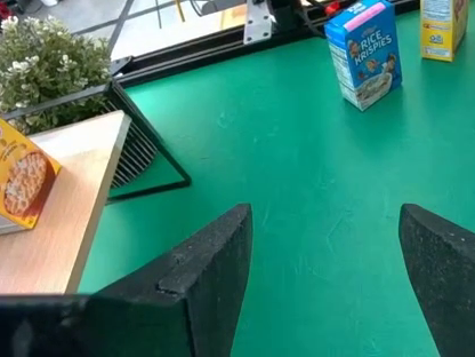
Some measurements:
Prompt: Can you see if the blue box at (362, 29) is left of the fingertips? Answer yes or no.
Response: No

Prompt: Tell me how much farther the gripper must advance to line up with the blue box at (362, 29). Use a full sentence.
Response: The axial distance from the jaws to the blue box at (362, 29) is 34.0 cm.

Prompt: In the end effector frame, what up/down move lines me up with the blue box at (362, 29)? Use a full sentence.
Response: To bring the jaws onto the blue box at (362, 29) vertically in the wrist view, the gripper should travel 4.6 cm up.

